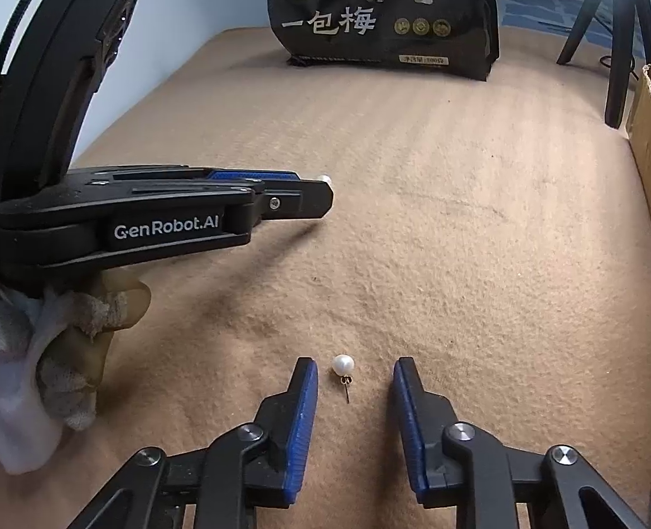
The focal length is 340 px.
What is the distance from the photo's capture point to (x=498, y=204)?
0.523ft

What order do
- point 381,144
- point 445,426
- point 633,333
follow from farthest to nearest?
point 381,144 → point 633,333 → point 445,426

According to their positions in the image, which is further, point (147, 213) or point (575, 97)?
point (575, 97)

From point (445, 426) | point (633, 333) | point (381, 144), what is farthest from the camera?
point (381, 144)

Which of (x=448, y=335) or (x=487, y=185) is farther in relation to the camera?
(x=487, y=185)

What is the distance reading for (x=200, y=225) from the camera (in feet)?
0.332

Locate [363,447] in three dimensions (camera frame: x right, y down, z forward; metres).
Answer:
(0.013, 0.065, 0.110)

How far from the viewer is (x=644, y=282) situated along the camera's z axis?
0.362 feet

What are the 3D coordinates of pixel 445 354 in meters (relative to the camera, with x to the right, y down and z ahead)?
(0.045, 0.034, 0.122)

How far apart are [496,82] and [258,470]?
0.313m

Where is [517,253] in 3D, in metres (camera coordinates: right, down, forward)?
(0.088, -0.006, 0.140)

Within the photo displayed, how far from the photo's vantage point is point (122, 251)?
0.083m

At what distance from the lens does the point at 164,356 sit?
0.156 metres

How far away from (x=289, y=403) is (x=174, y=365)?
88 millimetres

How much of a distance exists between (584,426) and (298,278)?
14.0 centimetres

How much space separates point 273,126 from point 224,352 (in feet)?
0.615

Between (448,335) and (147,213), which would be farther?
(448,335)

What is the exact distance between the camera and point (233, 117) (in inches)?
11.46

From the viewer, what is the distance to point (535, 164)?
171 millimetres

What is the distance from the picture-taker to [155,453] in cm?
6.7

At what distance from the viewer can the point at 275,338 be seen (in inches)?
5.72

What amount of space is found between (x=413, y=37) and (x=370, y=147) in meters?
0.140

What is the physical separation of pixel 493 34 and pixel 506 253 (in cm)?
23.9
